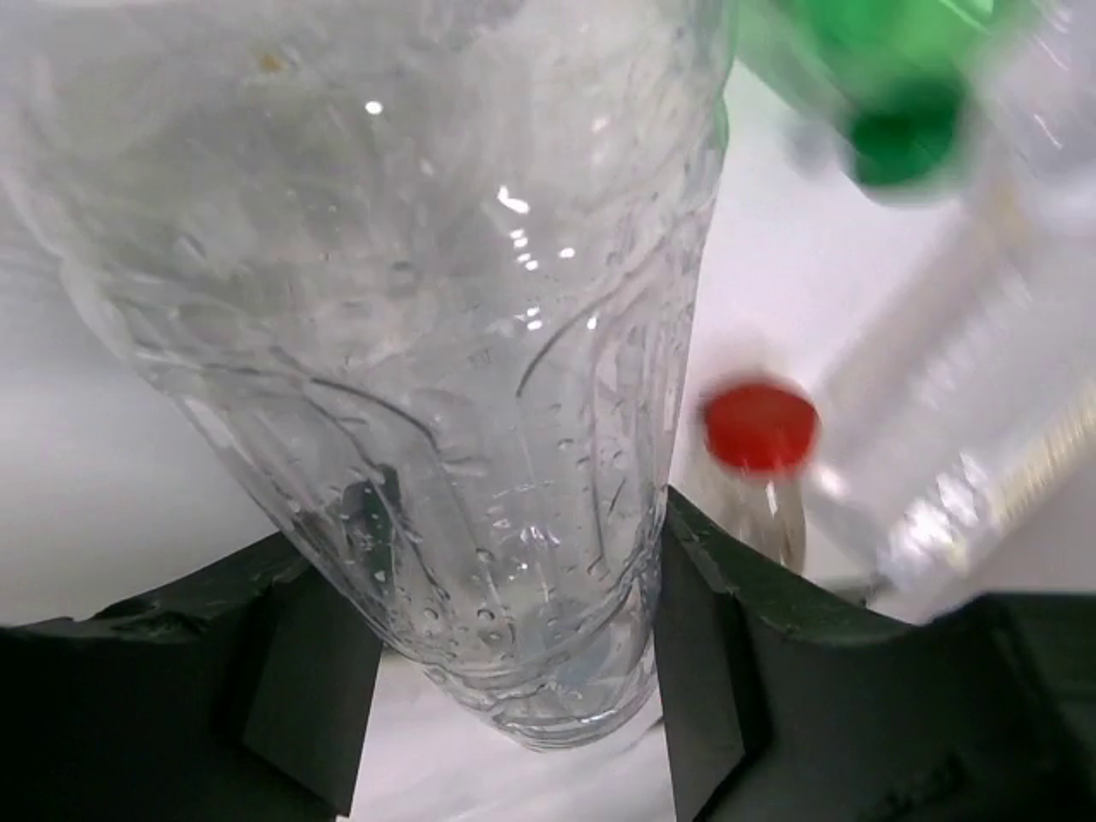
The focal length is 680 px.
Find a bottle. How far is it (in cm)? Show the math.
Location: (759, 427)
Edge pixels: (694, 465), (799, 476)
Size in the image = √((799 − 694)² + (476 − 465)²) = 106 px
Real size ≈ 3.9 cm
Distance = focal length × real size / size in the image = 680 × 3.9 / 106 = 25.0 cm
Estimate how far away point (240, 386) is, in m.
0.14
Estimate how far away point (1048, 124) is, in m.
0.22
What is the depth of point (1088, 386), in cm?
24.5
